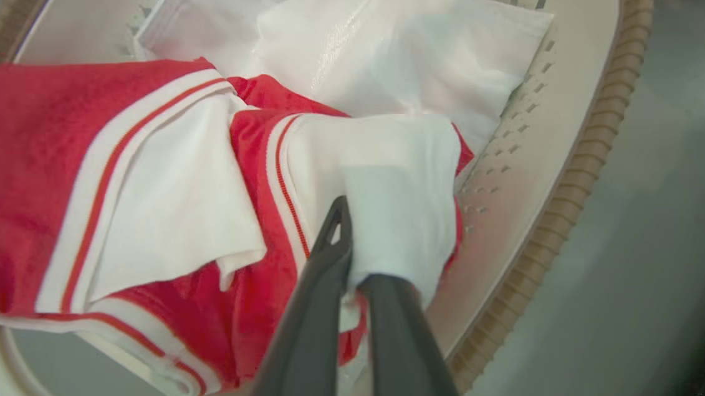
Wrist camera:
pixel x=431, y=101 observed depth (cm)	22
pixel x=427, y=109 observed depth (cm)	22
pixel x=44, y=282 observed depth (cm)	13
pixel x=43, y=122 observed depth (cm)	14
